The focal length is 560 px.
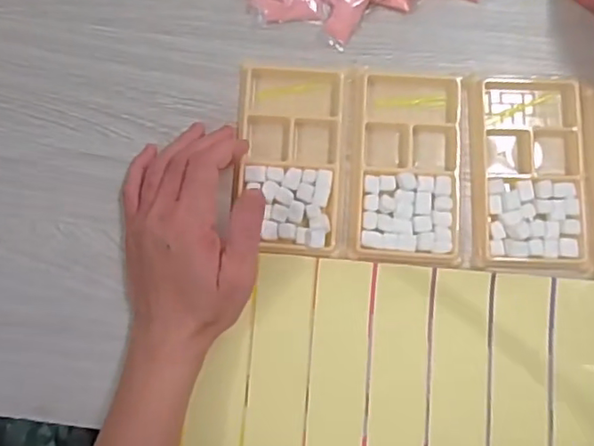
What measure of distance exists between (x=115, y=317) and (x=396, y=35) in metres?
0.285

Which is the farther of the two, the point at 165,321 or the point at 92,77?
the point at 92,77

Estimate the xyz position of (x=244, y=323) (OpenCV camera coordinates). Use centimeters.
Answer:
(-3.6, 6.7, 39.2)

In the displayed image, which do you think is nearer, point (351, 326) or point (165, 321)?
point (165, 321)

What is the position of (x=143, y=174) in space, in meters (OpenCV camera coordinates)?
(-0.104, -0.034, 0.376)

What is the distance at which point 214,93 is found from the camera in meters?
0.402

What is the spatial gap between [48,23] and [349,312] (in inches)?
12.12

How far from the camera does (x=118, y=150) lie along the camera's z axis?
0.396 metres

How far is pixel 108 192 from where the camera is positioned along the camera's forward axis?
393mm

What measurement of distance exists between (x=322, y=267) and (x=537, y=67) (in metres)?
0.217

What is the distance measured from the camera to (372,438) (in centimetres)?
39.4

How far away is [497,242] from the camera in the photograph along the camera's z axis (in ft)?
1.286

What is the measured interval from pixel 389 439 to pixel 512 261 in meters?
0.144

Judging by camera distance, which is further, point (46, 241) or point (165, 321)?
point (46, 241)

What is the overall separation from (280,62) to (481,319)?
22.7 cm

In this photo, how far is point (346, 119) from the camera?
15.32 inches

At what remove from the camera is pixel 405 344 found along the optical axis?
0.397 meters

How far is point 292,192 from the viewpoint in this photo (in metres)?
0.390

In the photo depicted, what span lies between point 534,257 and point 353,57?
187 mm

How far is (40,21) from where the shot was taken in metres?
0.406

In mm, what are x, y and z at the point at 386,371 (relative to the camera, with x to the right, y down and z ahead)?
(60, 98, 395)
